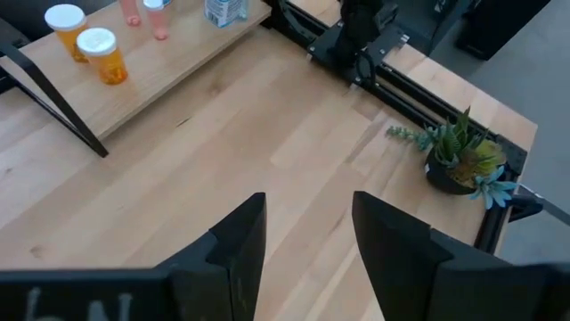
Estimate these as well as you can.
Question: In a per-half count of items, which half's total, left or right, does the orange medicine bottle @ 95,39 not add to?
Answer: Right.

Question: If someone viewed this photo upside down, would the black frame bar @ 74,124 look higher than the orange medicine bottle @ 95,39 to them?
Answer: Yes.

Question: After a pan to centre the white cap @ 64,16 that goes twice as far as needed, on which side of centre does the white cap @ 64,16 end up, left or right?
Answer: Right.

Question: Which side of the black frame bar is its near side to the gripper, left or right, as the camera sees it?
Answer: Right.

